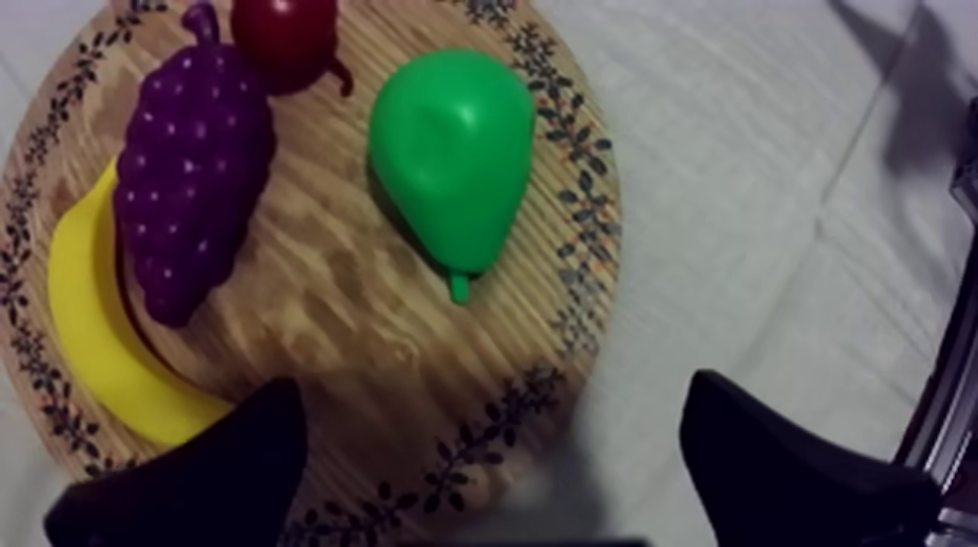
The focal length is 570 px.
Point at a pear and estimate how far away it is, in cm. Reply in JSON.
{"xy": [451, 152], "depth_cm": 19.7}
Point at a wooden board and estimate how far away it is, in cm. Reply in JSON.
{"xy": [364, 364], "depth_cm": 24.4}
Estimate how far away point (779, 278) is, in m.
0.26
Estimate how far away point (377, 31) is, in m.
0.27
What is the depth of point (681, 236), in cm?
26.1
